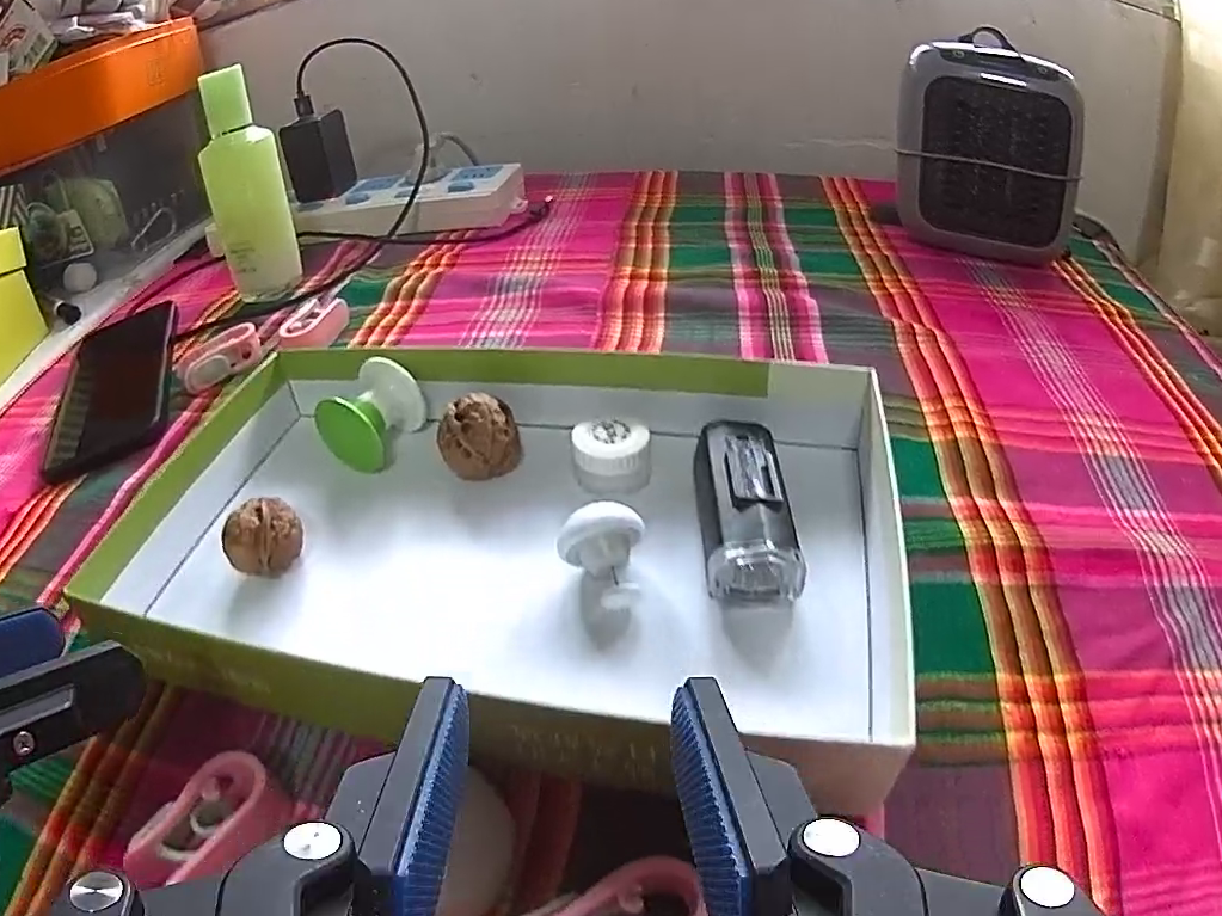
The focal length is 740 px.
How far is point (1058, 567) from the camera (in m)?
0.202
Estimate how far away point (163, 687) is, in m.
0.211
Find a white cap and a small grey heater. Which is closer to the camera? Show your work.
White cap: at (611, 450), depth ≈ 24.2 cm
Small grey heater: at (988, 121), depth ≈ 32.7 cm
Depths: 24.2 < 32.7
Answer: white cap
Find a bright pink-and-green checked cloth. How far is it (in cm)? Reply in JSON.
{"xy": [1174, 698], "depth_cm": 16.0}
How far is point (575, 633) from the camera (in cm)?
21.1
